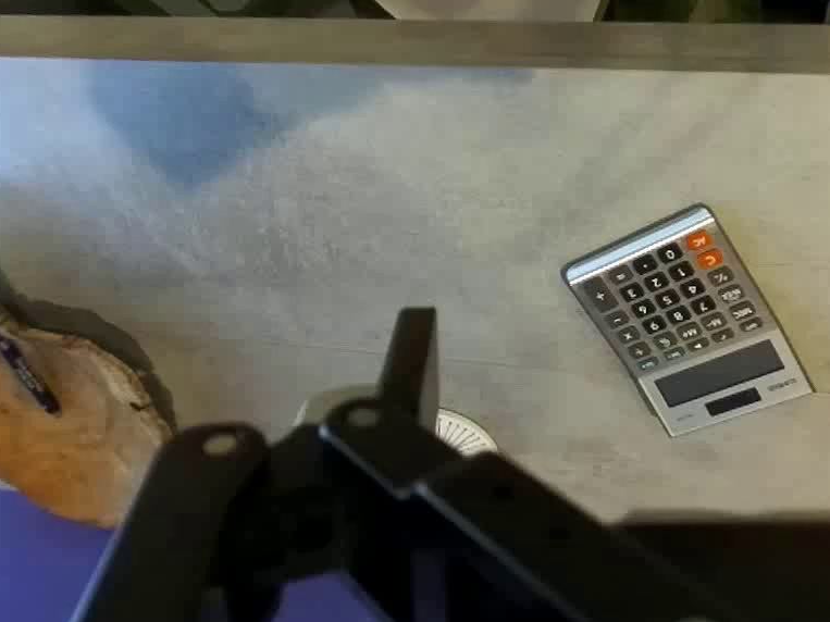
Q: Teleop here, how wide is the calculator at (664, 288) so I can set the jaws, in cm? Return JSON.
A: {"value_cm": 10.1}
